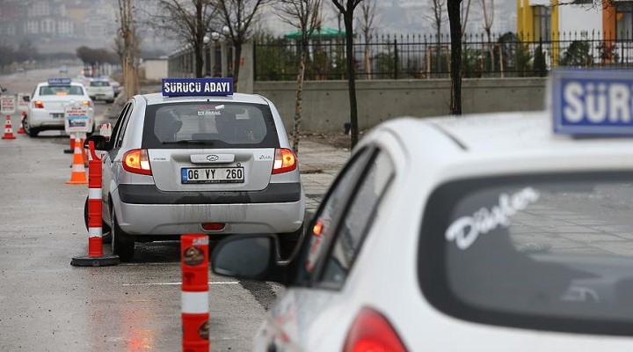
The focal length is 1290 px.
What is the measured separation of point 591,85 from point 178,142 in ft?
26.6

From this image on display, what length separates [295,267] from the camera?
4309 mm

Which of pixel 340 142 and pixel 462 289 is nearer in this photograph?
pixel 462 289

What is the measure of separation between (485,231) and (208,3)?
3168cm

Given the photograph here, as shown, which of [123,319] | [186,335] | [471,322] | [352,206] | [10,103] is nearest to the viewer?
[471,322]

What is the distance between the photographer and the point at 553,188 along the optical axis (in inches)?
123

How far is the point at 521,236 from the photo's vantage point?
37.7 feet

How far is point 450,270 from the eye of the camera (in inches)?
122

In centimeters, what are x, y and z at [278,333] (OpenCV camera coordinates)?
(-12, 48, 393)

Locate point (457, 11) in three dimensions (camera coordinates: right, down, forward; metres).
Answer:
(1.77, -2.05, 16.11)

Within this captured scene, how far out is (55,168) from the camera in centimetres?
2319

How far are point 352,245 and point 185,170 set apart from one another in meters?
7.26

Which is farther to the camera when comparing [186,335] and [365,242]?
[186,335]

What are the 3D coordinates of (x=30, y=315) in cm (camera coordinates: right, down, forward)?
(-194, 95, 873)

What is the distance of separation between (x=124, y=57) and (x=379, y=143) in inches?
2644

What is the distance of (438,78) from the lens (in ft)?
104

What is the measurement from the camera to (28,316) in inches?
342

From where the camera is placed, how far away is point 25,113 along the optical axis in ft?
124

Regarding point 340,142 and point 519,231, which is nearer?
point 519,231

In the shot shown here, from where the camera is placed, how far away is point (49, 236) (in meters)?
13.3

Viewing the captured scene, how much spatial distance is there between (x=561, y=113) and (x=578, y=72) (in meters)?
0.12

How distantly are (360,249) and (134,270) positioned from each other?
7728 mm

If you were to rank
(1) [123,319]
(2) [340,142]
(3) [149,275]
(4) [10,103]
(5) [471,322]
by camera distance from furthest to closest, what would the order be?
(4) [10,103], (2) [340,142], (3) [149,275], (1) [123,319], (5) [471,322]
